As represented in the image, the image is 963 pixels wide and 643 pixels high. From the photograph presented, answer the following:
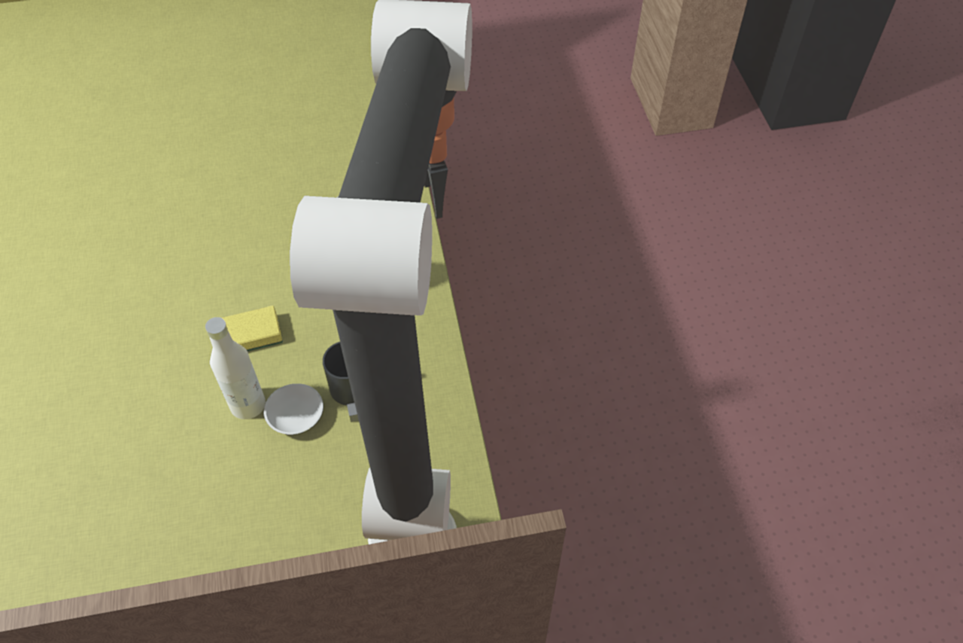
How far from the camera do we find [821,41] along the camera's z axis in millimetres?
2641

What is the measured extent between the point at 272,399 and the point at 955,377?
177.6 cm

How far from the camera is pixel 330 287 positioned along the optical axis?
801 mm

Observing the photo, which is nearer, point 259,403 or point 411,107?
point 411,107

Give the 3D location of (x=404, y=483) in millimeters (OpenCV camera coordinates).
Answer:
(-97, 204, 1152)

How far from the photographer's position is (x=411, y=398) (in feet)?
3.287

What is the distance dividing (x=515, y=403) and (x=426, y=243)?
1.524m

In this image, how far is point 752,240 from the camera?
8.662 feet

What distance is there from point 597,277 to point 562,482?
25.13 inches

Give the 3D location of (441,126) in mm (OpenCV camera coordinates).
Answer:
(-53, -255, 1203)

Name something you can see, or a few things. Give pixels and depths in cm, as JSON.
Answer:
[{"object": "sponge", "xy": [255, 328], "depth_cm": 162.0}]

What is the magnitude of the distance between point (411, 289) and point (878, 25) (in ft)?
7.695

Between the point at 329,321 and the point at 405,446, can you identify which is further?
the point at 329,321

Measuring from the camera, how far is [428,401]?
5.141 ft

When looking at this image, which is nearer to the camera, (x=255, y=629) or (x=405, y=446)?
(x=255, y=629)

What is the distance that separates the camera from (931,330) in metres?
2.453

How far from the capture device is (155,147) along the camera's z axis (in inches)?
75.96

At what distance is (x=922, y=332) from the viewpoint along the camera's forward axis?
2.451 metres
